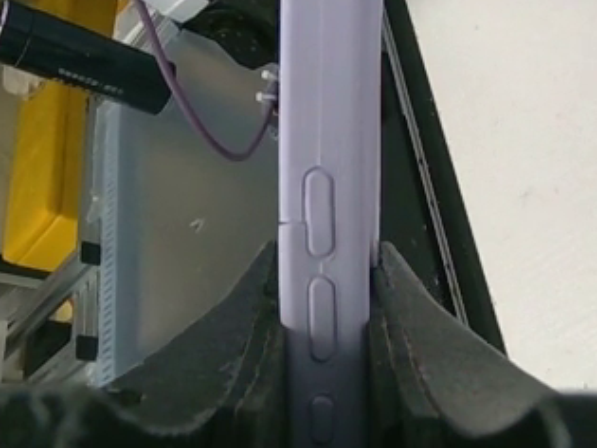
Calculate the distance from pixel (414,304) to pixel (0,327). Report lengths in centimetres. 107.6 cm.
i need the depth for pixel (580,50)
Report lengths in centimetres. 42.2 cm.
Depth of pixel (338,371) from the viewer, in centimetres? 9.2 cm.
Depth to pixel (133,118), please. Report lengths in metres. 0.958 m.
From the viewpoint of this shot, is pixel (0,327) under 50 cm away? No.
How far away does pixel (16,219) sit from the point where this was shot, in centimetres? 262.1 cm.
